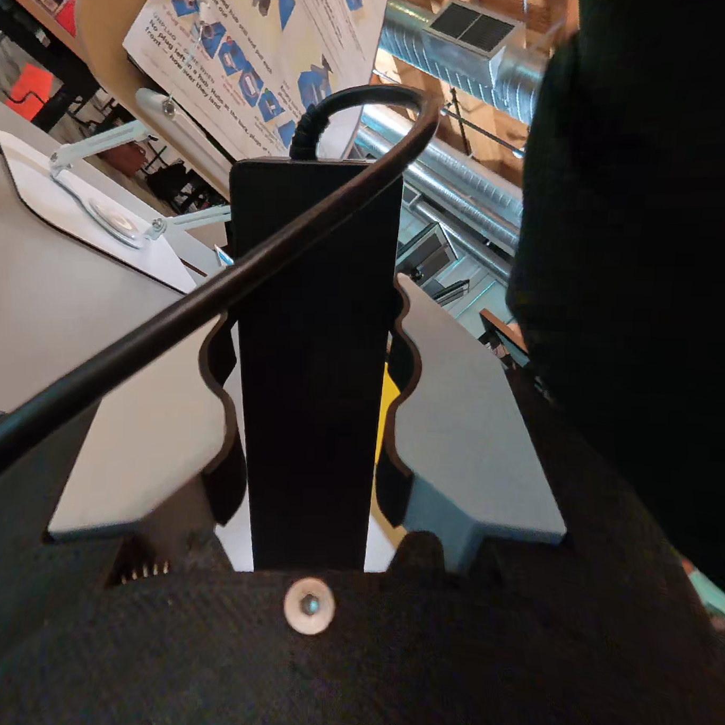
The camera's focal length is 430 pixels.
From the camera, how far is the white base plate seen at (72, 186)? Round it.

40 centimetres

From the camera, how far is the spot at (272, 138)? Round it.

40 centimetres

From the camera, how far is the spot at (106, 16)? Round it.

25 centimetres

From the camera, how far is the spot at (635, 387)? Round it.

17 centimetres

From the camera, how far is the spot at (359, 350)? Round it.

13 centimetres

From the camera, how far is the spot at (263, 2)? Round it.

34 centimetres

